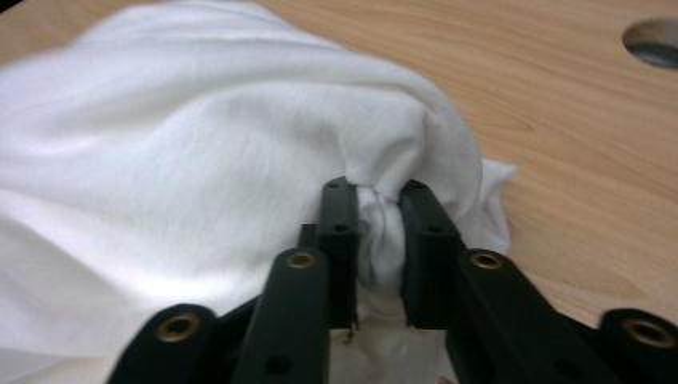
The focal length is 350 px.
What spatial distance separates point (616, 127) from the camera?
18.6 centimetres

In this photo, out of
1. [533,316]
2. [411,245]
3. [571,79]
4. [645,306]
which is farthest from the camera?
[571,79]

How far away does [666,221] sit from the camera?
6.11 inches

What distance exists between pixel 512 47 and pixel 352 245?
0.725 ft

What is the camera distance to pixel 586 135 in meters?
0.186

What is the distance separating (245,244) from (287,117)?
0.035 m

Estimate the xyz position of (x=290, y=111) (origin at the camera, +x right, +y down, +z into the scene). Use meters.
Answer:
(-0.013, -0.022, 0.094)

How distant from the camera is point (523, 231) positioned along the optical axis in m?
0.162

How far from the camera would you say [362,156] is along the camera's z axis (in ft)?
0.309

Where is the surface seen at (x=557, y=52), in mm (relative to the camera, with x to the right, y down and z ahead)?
(142, -90, 223)

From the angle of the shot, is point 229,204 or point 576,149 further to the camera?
point 576,149

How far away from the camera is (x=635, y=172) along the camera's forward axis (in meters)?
0.170

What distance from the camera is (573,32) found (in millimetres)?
231

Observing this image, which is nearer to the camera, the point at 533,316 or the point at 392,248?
the point at 533,316

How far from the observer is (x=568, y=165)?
0.177 meters

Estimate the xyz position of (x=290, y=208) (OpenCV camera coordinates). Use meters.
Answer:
(-0.013, 0.005, 0.092)

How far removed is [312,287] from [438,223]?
0.111 ft

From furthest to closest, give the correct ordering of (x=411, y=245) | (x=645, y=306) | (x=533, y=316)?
1. (x=645, y=306)
2. (x=411, y=245)
3. (x=533, y=316)

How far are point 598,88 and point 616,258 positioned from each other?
10.9 cm

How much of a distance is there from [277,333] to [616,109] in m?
0.226

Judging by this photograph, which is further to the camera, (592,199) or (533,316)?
(592,199)

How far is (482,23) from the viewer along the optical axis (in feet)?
0.819

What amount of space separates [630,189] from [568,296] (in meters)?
0.067
